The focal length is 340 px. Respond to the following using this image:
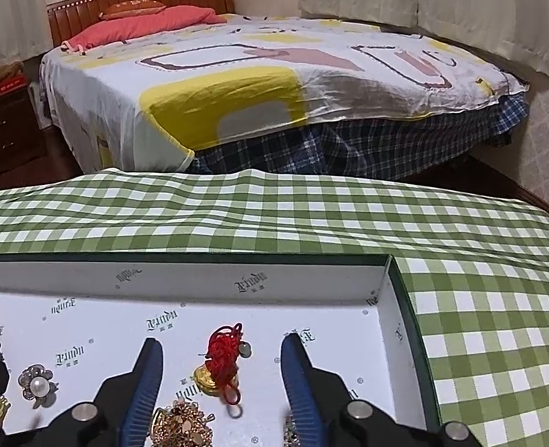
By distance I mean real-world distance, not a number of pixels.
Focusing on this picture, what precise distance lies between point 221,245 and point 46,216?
0.191 meters

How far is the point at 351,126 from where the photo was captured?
53.1cm

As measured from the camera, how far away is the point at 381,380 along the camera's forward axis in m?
0.154

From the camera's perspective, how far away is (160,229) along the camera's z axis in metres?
0.234

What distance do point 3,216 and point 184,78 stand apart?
27.8cm

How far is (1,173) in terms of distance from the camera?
155.1 centimetres

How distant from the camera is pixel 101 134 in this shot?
0.515m

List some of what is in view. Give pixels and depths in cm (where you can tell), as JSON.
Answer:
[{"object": "bed", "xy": [275, 77], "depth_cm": 42.1}, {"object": "gold ingot", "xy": [223, 365], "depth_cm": 14.7}, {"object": "table", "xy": [535, 327]}, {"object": "pearl flower brooch", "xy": [37, 385], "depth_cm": 12.9}, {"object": "white jewelry tray", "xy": [176, 277], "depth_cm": 18.6}]

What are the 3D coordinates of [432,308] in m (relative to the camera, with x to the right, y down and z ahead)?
(0.100, 0.049, 0.190)

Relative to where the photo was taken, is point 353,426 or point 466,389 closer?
point 353,426

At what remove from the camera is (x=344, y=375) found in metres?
0.157

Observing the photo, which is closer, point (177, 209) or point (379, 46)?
point (177, 209)

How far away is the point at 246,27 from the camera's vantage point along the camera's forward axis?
1312 millimetres

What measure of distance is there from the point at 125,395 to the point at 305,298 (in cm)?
13.1

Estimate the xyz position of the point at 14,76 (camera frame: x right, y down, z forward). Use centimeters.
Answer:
(-146.0, -94.1, 142.1)

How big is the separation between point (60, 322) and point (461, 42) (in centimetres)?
160.9

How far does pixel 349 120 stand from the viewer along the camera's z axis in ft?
1.717

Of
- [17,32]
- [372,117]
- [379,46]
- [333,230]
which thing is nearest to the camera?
[333,230]
